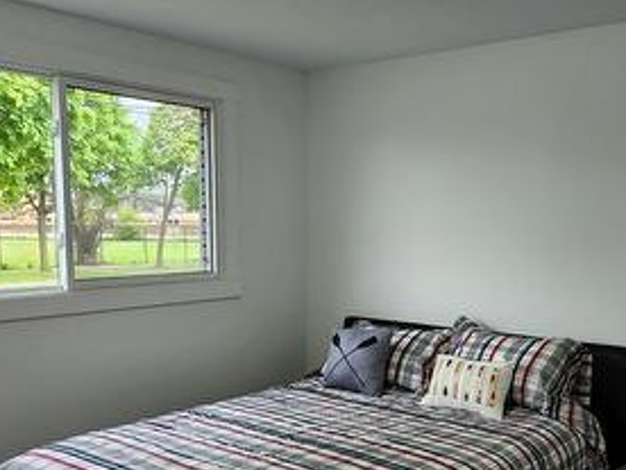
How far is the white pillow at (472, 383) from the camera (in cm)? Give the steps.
Edge pixels: (430, 376), (508, 391)
Real size: about 33.9 cm
Size in the image = sqrt((508 - 430)^2 + (391 - 376)^2) = 79 px
Focal length: about 720 px
Depth = focal length * real size / size in the image = 720 * 33.9 / 79 = 309.0 cm
